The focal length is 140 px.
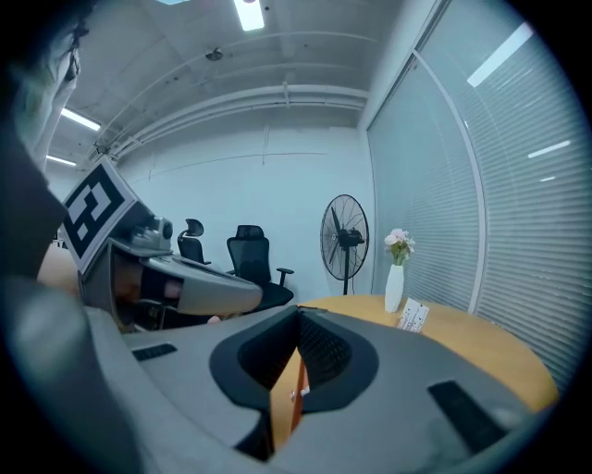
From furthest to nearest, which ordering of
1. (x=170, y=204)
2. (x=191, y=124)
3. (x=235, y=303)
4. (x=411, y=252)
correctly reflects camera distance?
(x=170, y=204)
(x=191, y=124)
(x=411, y=252)
(x=235, y=303)

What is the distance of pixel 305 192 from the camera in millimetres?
1770

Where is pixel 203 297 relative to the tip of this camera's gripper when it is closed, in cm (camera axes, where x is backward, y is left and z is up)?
(1.9, 6.1, 0.6)

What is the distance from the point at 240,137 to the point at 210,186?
90.5cm

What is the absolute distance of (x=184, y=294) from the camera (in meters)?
0.08

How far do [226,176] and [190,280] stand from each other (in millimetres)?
2195

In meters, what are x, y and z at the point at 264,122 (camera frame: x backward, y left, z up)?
(-1.828, 0.489, 1.765)

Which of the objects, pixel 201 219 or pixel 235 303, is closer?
pixel 235 303

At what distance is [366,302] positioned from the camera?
0.63 m

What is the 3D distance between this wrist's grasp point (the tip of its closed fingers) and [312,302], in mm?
635

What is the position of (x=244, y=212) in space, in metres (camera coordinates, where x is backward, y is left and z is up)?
(-1.830, 0.689, 0.302)

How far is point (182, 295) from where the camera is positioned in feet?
0.26

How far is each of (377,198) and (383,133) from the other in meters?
0.71

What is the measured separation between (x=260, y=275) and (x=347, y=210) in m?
1.25

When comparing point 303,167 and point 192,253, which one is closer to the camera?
point 192,253

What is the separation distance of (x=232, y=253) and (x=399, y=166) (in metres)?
1.88

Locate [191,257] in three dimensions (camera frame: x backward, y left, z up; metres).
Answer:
(-1.268, 1.102, -0.246)

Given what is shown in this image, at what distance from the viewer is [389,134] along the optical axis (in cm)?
101.4

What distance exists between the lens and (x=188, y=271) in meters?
0.09

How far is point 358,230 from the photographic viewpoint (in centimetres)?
121.8

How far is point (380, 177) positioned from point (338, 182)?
0.56m

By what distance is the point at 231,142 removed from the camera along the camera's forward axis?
1.86m

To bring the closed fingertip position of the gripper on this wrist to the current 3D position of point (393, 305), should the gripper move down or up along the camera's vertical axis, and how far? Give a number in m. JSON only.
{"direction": "down", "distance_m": 0.262}

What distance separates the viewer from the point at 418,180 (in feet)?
2.52

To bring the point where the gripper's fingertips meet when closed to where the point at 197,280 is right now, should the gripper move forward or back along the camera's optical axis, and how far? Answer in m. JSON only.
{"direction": "back", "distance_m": 0.021}

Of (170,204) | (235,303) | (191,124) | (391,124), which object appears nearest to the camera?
(235,303)

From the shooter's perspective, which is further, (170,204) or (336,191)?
(170,204)
